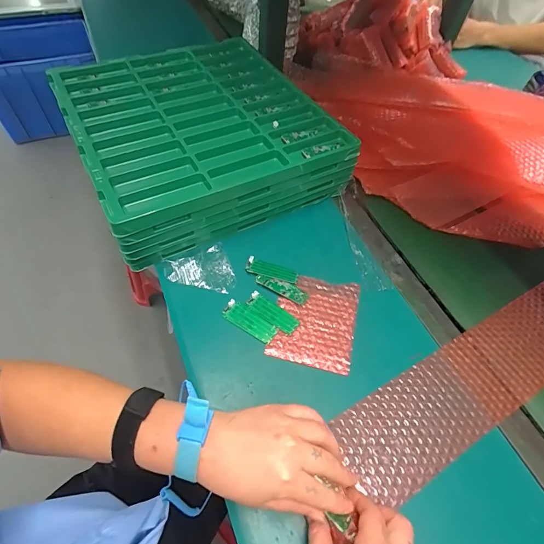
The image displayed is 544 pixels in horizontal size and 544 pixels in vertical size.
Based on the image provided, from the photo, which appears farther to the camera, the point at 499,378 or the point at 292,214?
the point at 292,214

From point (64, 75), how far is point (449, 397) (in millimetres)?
2014

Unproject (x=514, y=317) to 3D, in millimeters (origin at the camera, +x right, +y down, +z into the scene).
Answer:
(319, 60, 451)

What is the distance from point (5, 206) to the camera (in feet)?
5.470

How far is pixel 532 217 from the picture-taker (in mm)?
546

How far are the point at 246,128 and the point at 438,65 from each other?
512 millimetres

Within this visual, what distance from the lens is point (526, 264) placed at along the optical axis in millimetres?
505

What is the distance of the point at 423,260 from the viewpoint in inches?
20.31

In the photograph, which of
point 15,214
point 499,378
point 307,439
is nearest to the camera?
point 307,439

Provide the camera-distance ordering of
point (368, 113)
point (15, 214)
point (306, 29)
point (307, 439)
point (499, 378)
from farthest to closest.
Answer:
point (15, 214)
point (306, 29)
point (368, 113)
point (499, 378)
point (307, 439)

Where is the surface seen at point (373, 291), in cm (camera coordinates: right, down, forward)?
(13.8, 2.7, 46.9)

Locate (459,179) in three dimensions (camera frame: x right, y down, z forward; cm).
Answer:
(31.0, -15.4, 56.9)

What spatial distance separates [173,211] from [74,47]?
74.92 inches

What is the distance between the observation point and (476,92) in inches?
25.55

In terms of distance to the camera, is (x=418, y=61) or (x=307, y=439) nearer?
(x=307, y=439)

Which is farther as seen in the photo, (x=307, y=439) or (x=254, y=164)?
(x=254, y=164)

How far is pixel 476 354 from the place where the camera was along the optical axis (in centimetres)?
42.4

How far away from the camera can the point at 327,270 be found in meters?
0.486

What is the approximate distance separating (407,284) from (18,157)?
200.0cm

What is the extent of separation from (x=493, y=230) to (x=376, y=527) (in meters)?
0.451

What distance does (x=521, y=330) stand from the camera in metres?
0.442

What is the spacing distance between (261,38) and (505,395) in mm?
685

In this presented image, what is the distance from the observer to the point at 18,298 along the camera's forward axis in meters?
1.849
